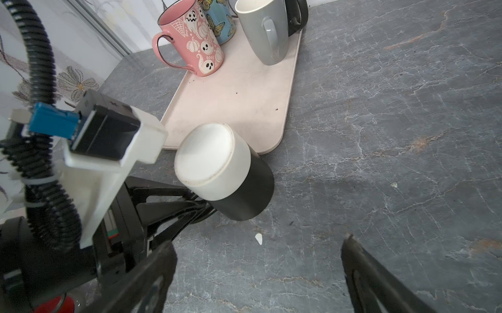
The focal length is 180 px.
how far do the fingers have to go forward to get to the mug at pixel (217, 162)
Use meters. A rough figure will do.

0.07 m

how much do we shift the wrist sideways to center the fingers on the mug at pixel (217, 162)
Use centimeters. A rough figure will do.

3 cm to the left

